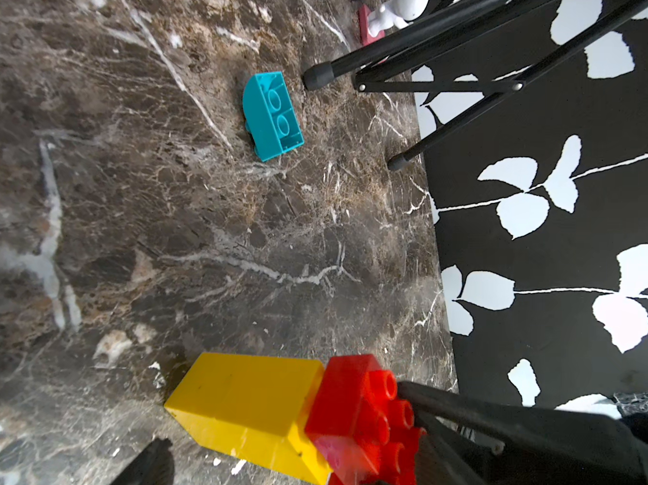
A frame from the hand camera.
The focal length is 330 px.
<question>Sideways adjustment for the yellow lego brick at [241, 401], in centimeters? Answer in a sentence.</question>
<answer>Relative to the jaws, the side-to-side position of the yellow lego brick at [241, 401] is 2.0 centimeters left.</answer>
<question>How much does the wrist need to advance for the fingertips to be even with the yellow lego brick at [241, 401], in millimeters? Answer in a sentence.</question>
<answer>Along the gripper's pointing direction, the yellow lego brick at [241, 401] lies ahead of the fingertips by 34 millimeters.</answer>
